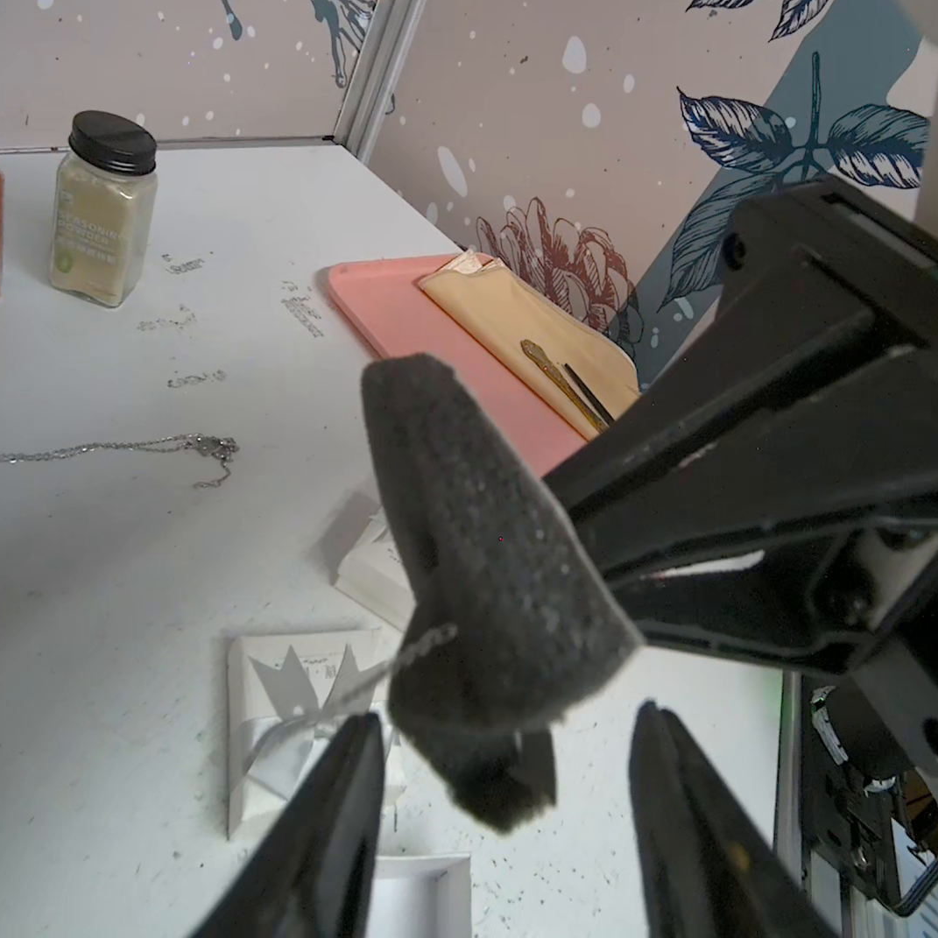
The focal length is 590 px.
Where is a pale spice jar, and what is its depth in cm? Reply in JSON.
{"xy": [104, 177], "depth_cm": 34.4}
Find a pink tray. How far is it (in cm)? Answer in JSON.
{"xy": [379, 297], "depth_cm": 56.1}
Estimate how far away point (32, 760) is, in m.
0.228
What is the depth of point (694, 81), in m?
0.620
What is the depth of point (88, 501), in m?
0.305
